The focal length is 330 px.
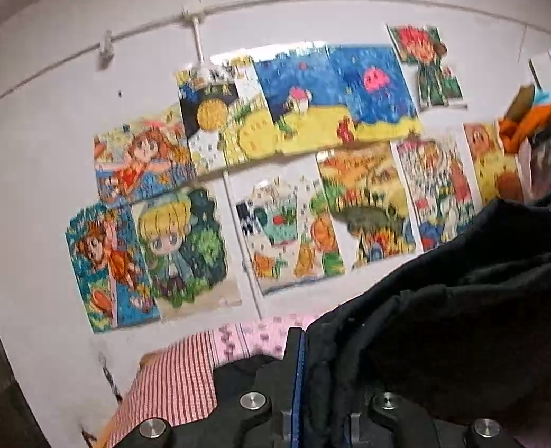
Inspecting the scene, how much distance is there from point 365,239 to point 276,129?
0.431m

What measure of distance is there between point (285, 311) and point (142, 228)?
489 mm

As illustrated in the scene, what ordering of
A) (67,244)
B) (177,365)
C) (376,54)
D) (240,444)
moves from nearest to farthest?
1. (240,444)
2. (177,365)
3. (67,244)
4. (376,54)

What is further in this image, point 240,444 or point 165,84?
point 165,84

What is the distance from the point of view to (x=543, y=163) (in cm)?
56.4

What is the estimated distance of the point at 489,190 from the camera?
1.036 m

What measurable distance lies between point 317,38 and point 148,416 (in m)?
1.143

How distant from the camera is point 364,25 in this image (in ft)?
3.286

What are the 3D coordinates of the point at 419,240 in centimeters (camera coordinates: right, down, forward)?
(46.9, 5.1, 99.6)

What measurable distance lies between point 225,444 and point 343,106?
1.036m

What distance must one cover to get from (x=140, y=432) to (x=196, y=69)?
1050 mm

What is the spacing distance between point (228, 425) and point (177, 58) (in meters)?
1.092

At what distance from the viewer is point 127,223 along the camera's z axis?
898 mm

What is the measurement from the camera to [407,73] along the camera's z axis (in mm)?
1008

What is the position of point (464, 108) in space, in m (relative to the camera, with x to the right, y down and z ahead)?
(0.696, -0.461, 1.034)

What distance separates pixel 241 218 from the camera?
36.89 inches

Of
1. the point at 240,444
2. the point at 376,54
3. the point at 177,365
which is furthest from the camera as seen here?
the point at 376,54

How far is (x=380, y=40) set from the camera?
3.296 feet

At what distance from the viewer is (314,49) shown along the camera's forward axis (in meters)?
0.979

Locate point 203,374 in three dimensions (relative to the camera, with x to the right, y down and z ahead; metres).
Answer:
(-0.138, 0.271, 0.545)

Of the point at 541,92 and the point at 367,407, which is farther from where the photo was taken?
the point at 541,92

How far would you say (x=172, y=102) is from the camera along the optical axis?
92.4 centimetres

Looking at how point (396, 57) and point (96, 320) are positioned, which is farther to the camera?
point (396, 57)
